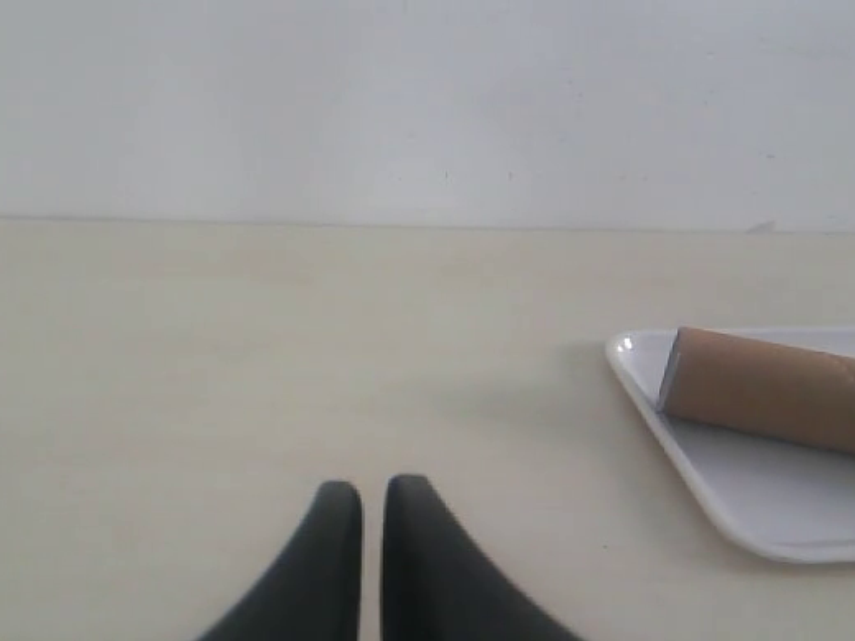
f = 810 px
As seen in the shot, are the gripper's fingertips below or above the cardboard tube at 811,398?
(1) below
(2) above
1
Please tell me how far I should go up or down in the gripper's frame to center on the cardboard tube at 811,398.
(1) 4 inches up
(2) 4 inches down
2
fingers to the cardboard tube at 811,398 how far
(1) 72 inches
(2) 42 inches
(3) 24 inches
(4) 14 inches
4
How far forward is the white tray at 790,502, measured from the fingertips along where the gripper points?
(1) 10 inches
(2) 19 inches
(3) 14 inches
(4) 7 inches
1
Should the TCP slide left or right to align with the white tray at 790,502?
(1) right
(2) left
1
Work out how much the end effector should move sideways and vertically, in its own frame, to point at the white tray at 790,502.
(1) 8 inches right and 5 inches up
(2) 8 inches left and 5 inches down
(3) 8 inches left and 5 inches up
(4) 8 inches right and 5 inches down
4
